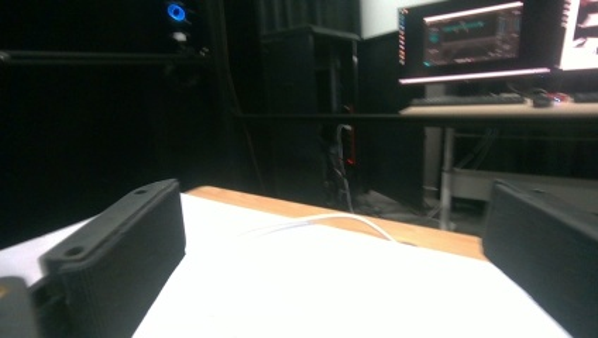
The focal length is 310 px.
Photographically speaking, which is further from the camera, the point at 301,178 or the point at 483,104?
the point at 301,178

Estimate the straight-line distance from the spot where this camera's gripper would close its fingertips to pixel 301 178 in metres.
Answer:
1.70

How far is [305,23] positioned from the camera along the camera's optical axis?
197.8cm

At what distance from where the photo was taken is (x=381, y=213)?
2.01 metres

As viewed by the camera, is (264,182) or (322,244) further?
(264,182)

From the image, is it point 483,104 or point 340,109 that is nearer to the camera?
point 483,104

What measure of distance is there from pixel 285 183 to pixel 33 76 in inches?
49.03

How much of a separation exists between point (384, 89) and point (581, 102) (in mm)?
1032

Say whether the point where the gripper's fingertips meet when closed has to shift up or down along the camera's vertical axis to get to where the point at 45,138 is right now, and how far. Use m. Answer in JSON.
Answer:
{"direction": "up", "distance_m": 0.097}

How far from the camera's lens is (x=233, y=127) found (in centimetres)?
154.4

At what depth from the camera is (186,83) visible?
1.30 metres

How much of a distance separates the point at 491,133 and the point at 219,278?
6.150 feet

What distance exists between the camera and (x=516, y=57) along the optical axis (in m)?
1.31

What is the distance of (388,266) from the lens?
0.38m

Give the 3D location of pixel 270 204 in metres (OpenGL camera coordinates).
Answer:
(-0.059, -0.075, -0.640)

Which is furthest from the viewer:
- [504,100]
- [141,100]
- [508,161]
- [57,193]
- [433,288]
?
[508,161]

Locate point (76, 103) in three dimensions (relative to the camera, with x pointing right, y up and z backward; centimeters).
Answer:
(-70.8, 20.9, -97.1)

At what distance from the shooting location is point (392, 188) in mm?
2058

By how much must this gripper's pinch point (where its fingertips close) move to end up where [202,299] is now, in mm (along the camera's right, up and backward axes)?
(-111, -133, -213)

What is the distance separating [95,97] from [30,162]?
0.28 meters

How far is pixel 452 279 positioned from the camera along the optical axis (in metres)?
0.35

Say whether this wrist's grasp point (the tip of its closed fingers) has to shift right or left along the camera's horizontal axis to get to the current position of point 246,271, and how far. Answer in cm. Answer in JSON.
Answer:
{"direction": "left", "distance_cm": 7.5}

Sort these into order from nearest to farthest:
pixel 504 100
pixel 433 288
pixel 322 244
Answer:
pixel 433 288 → pixel 322 244 → pixel 504 100

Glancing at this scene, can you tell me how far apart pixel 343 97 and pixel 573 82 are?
49.07 inches

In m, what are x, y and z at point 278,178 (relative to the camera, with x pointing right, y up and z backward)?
(-0.121, -0.056, -1.859)

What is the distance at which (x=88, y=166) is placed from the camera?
1.00 m

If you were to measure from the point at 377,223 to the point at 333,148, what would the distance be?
1.59 m
